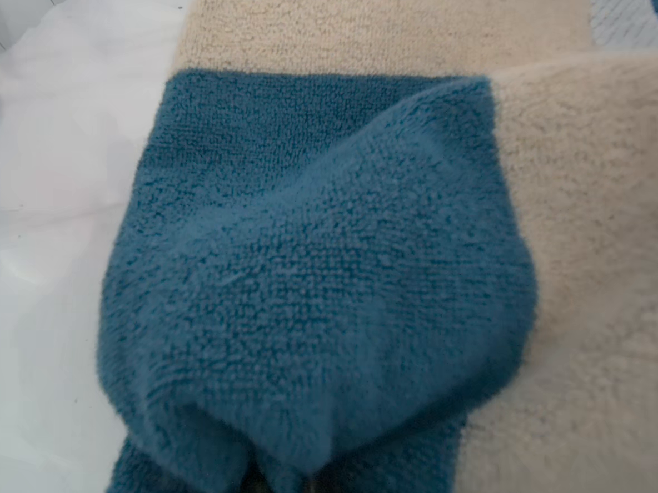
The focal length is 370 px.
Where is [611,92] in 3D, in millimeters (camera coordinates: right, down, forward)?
(60, -31, 88)

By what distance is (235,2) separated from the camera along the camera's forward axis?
0.13 m

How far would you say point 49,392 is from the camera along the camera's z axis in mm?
134

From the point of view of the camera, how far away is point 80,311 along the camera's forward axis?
154 millimetres

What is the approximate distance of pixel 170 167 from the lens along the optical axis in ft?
0.35

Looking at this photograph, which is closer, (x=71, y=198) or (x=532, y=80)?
(x=532, y=80)

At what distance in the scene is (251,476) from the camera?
0.256 feet

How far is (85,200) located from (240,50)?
0.434ft

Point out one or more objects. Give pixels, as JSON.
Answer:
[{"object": "folded towel", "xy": [318, 267]}]

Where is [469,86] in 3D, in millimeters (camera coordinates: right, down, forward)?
(34, -37, 98)

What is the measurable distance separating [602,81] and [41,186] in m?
0.26

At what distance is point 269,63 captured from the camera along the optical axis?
12.2 centimetres

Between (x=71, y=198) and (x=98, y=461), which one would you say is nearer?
(x=98, y=461)

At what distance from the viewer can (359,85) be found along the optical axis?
0.393ft

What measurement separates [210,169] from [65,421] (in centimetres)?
10.4

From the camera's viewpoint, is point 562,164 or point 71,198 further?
point 71,198

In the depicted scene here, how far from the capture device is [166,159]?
0.350 ft

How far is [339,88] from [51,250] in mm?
163
